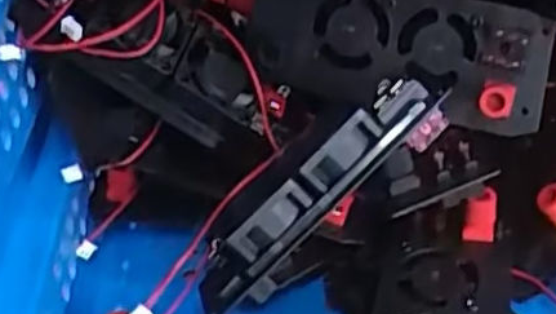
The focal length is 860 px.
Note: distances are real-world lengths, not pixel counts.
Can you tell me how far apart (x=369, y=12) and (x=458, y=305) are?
0.137 m

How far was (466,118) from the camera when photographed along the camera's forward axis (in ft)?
1.297

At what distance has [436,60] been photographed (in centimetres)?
39.4

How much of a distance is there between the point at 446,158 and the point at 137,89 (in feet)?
0.449

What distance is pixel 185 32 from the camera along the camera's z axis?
384 mm

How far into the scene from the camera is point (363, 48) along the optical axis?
0.398 m

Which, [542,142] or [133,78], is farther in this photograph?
[542,142]

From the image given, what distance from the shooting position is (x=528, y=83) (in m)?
0.377

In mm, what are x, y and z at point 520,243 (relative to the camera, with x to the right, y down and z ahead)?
(109, 39, 380)

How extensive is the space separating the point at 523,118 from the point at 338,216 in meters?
0.097

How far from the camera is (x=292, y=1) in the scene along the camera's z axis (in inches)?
16.08

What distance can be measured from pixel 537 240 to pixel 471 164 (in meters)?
0.049

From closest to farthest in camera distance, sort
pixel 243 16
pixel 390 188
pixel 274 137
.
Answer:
pixel 390 188 → pixel 274 137 → pixel 243 16

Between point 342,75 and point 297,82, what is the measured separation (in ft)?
0.072

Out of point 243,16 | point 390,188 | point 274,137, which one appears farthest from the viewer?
point 243,16

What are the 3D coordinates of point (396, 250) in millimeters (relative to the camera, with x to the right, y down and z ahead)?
(54, 42, 387)

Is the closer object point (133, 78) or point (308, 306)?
point (133, 78)

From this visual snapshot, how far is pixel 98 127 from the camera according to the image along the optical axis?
40.4cm

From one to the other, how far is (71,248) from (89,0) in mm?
131

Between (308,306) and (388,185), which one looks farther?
(308,306)

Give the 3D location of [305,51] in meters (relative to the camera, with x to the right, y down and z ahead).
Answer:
(0.013, -0.050, 0.408)

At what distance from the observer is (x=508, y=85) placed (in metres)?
0.379

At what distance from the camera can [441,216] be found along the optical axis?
1.245 feet
